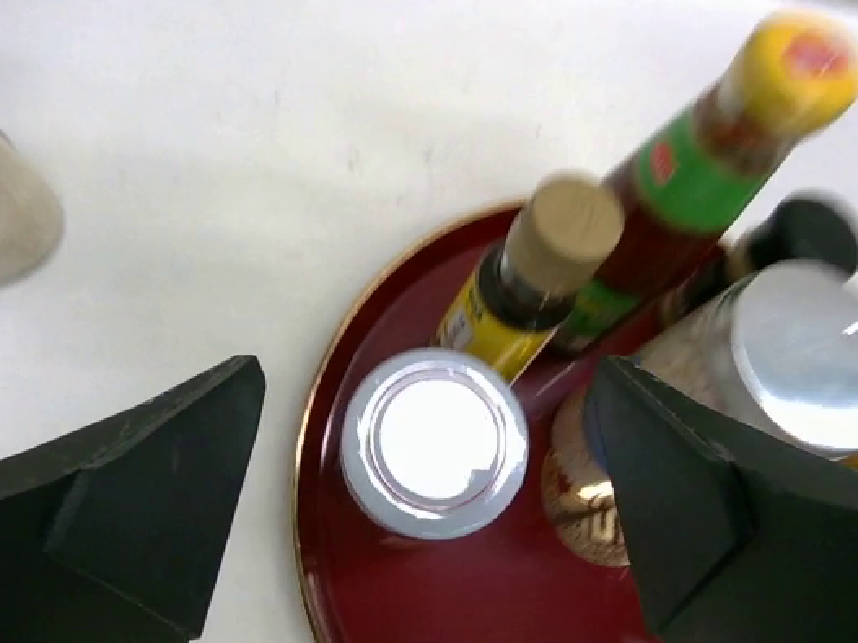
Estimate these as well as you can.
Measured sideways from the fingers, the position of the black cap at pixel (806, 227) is 15.2 centimetres right.
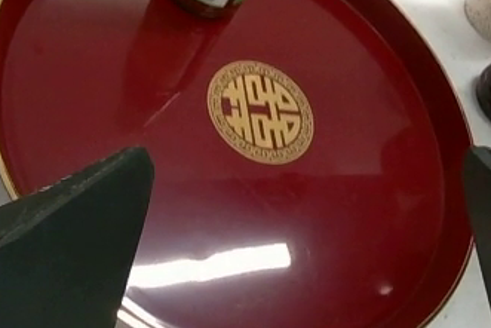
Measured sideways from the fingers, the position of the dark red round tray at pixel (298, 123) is 1.0 centimetres left.
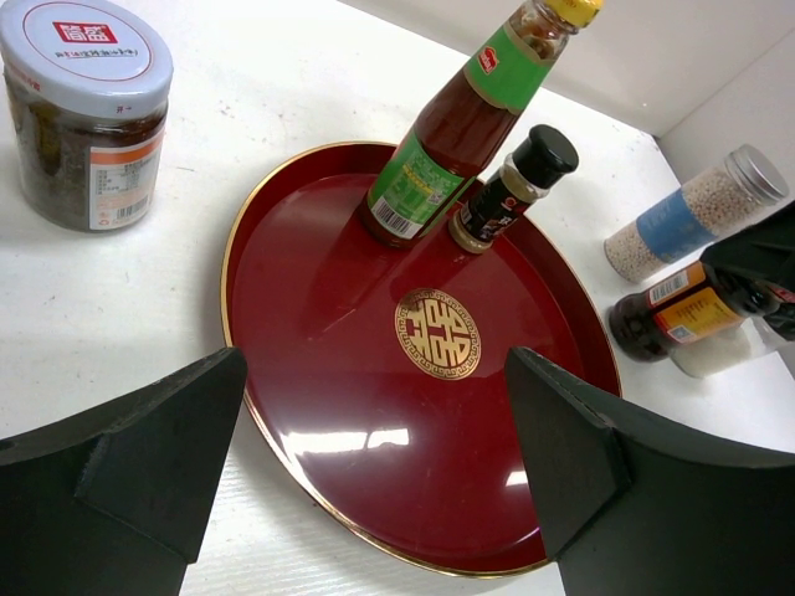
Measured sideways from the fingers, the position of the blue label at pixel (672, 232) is 27.3 centimetres right.
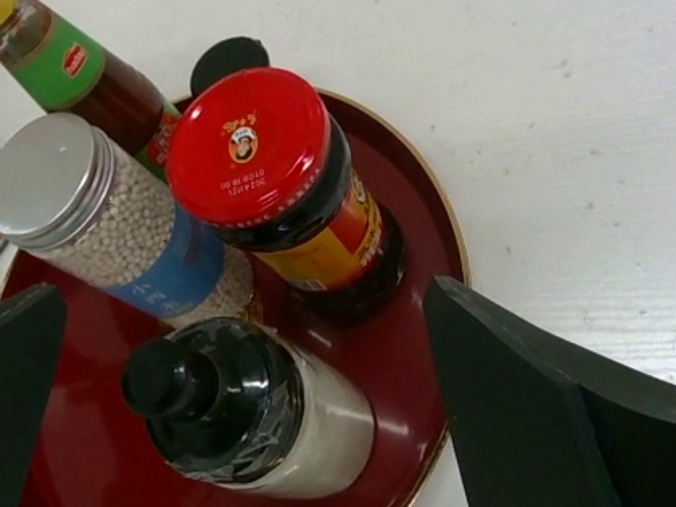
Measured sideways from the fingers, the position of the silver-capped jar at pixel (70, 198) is 6.8 centimetres left.
